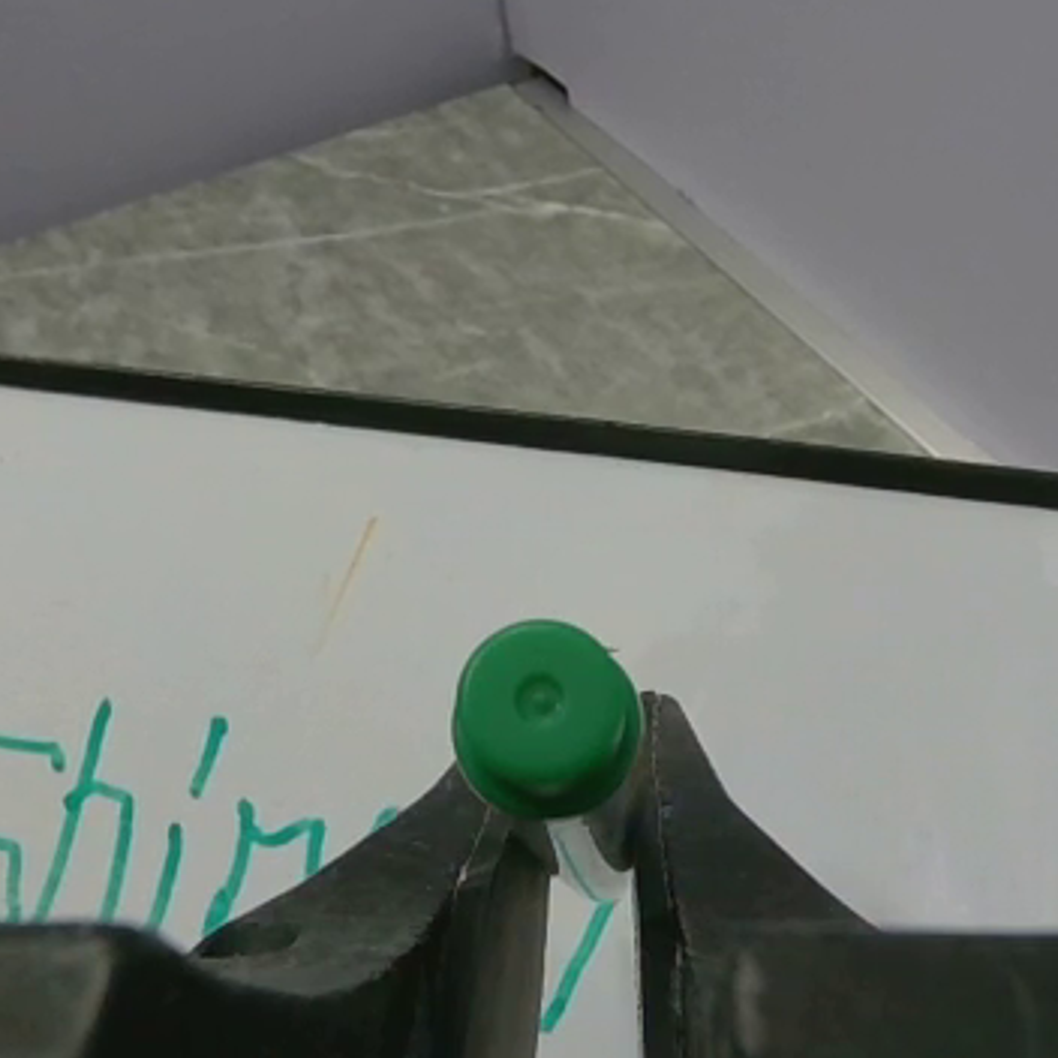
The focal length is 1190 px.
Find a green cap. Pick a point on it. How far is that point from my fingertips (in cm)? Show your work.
Where the fingertips would meet: pixel (595, 727), depth ≈ 14.9 cm
Green cap: pixel (542, 704), depth ≈ 9.8 cm
Forward = object depth - fingertip depth = 9.8 - 14.9 = -5.1 cm
Right of the fingertips ≈ -0.3 cm
Down from the fingertips ≈ -0.8 cm
Straight-line distance = √(forward² + right² + down²) = √((-5.1)² + (-0.3)² + (-0.8)²) = 5.2 cm
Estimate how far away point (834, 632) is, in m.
0.197
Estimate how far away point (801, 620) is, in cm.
19.8
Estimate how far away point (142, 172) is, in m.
0.666
